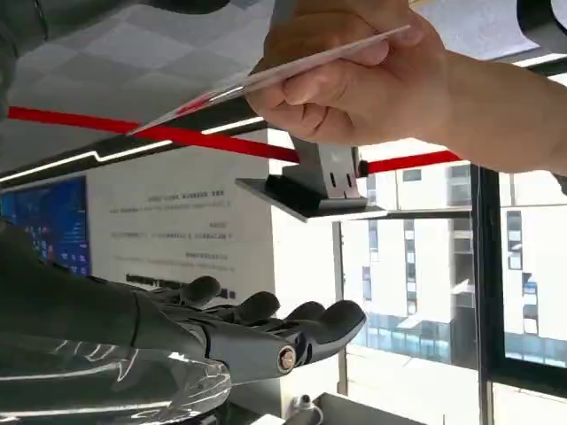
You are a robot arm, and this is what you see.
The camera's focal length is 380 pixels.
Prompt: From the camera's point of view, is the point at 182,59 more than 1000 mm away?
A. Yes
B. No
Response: A

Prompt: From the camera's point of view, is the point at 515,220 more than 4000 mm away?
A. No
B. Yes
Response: A

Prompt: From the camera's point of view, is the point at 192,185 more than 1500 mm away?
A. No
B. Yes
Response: B

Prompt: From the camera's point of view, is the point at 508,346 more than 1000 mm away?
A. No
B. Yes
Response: B

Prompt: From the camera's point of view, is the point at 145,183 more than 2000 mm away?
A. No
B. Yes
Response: B

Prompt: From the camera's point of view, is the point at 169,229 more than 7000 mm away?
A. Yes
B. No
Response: B

